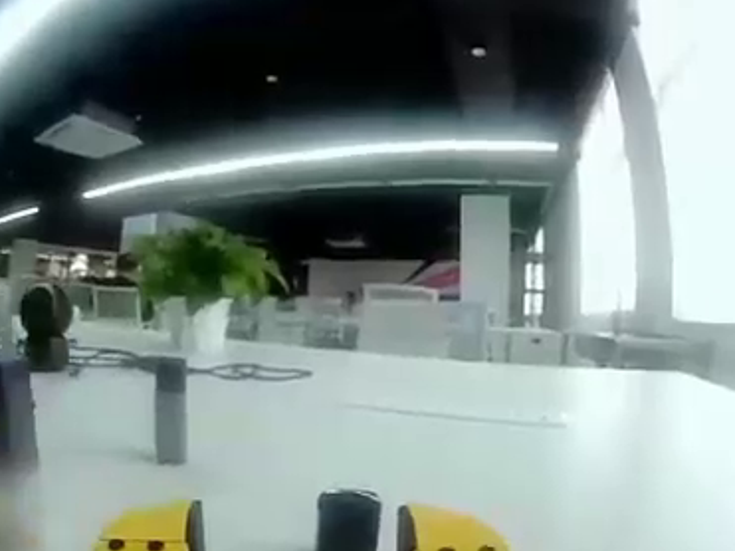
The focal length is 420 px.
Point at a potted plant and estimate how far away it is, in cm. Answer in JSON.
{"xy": [199, 268], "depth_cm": 89.5}
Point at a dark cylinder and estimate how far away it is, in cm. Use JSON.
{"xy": [347, 532], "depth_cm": 17.0}
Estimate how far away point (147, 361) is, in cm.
67.3
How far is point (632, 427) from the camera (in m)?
0.375
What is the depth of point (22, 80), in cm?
240.8
